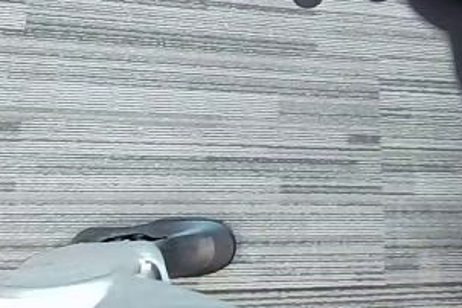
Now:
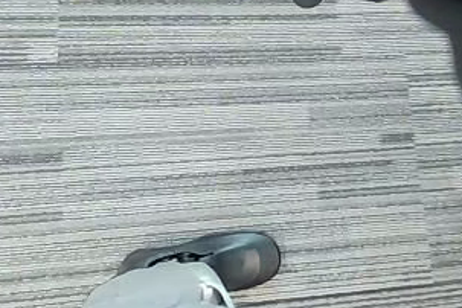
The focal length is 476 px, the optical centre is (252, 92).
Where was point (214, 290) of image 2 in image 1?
[152, 266]
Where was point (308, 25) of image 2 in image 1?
[286, 18]
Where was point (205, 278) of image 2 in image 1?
[146, 254]
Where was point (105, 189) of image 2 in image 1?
[63, 164]
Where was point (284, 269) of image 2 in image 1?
[238, 259]
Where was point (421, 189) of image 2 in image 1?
[382, 192]
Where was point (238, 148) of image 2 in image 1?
[203, 134]
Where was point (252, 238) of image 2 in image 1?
[209, 226]
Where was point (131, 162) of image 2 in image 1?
[92, 139]
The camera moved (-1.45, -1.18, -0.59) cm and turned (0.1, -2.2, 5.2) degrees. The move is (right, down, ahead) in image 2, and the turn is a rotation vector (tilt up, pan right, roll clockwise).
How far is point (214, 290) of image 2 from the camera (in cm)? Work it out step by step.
Match in image 1: (152, 266)
Lens distortion: small
Corrected for the turn = (152, 266) rotated by (-0.1, 2.2, -5.2) degrees = (187, 273)
Parallax in x = 187 − 214 = -27 px
Pixels from centre = 187 − 252 = -65 px
Depth = (focal length × move right − pixels from centre × move ahead) / parallax = (476 × (-1.45) − (-65) × (-0.59)) / (-27) = (-690.2 − 38.35) / (-27) = -728.55 / (-27) = 27.0 cm
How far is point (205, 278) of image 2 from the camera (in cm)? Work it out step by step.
Match in image 1: (146, 254)
Lens distortion: small
Corrected for the turn = (146, 254) rotated by (-0.1, 2.2, -5.2) degrees = (180, 262)
Parallax in x = 180 − 205 = -25 px
Pixels from centre = 180 − 252 = -72 px
Depth = (focal length × move right − pixels from centre × move ahead) / parallax = (476 × (-1.45) − (-72) × (-0.59)) / (-25) = (-690.2 − 42.48) / (-25) = -732.68 / (-25) = 29.3 cm
